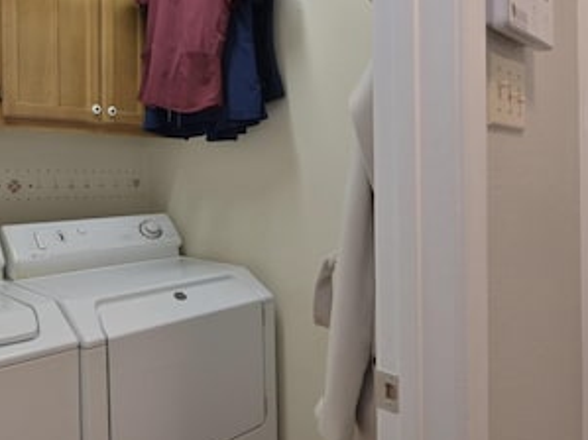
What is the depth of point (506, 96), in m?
0.788
